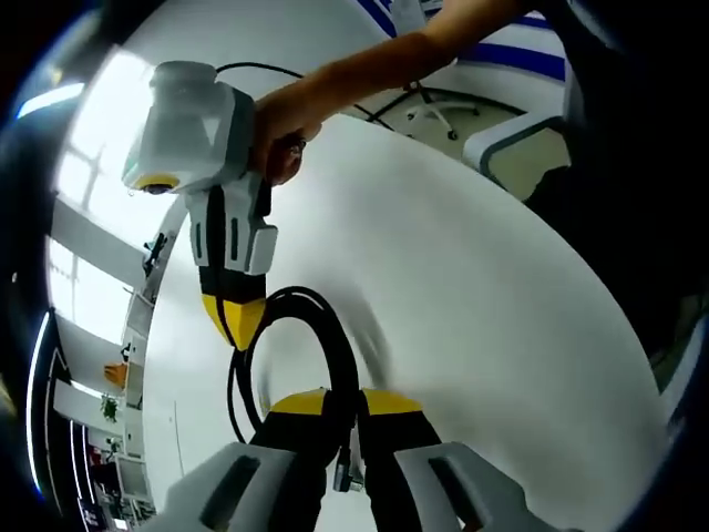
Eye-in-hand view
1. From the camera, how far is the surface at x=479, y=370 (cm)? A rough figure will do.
Close to 11 centimetres.
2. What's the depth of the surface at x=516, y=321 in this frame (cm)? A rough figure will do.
Depth: 10 centimetres.
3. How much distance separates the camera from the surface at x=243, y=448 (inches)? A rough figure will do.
Close to 2 inches.
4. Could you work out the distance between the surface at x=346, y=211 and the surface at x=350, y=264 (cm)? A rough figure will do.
About 7 centimetres, straight-line.
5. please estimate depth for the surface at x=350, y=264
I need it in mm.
It's about 193 millimetres away.
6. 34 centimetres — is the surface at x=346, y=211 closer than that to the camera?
Yep.
